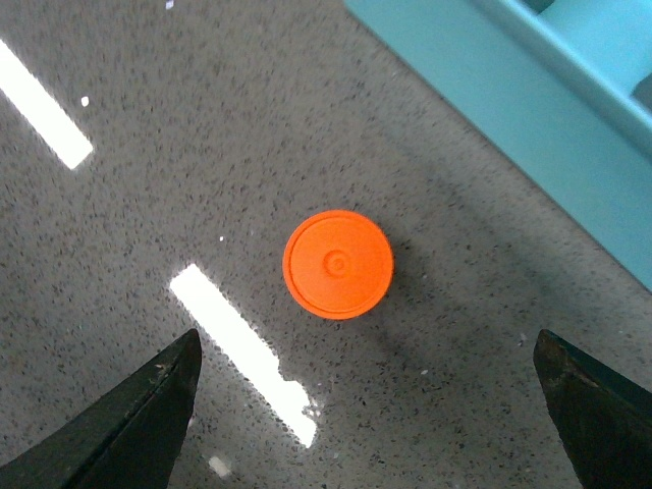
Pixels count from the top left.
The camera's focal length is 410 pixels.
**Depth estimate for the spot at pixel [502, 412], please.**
0.228 m

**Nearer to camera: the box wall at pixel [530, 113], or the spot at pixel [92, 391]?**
The box wall at pixel [530, 113]

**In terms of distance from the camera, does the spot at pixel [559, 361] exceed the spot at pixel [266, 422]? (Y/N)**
N

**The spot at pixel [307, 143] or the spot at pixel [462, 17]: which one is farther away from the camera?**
The spot at pixel [307, 143]

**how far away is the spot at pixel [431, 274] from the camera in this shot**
0.242 m

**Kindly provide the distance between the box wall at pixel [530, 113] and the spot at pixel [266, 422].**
0.217 m

